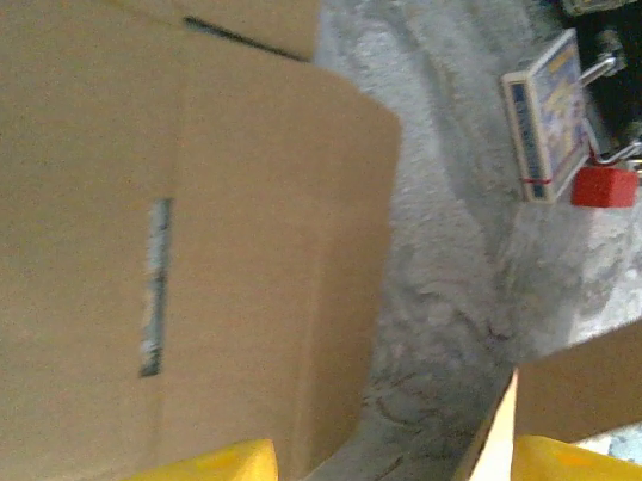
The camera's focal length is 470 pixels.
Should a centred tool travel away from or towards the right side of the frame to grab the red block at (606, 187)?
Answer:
towards
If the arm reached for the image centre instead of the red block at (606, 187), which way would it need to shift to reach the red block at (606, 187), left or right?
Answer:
right
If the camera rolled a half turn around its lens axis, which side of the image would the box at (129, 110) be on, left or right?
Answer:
right
